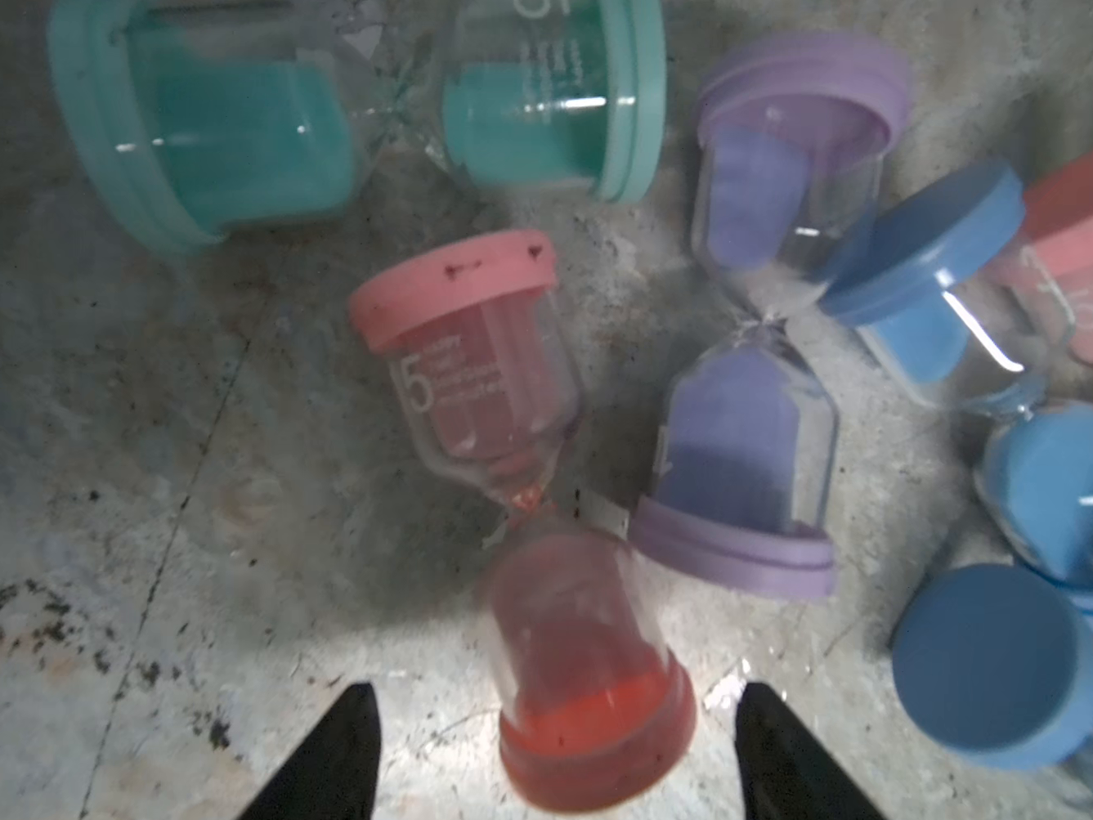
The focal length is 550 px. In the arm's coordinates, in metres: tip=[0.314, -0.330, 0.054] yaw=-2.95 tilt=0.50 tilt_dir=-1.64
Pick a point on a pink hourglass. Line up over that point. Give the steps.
Pink hourglass: at (486, 365)
Spot straight below the gripper: (530, 601)
Error right in the picture ~ -0.012 m
Error up in the picture ~ 0.054 m
Picture right, in the arm's axes = (cos(yaw), sin(yaw)) = (cos(-2.95), sin(-2.95)) = (-0.982, -0.190)
Picture up, in the arm's axes = (-sin(yaw), cos(yaw)) = (0.190, -0.982)
Move = error right * picture right + error up * picture up = -0.012 * (-0.982, -0.190) + 0.054 * (0.190, -0.982) = (0.022, -0.051) m
Goal = tip + move = (0.314, -0.330) + (0.022, -0.051) = (0.336, -0.381) m
Length of the move = sqrt(0.022**2 + (-0.051)**2) = 0.056 m
Lined up before moving (within 0.02 m)? 0.056 >= 0.02, so no
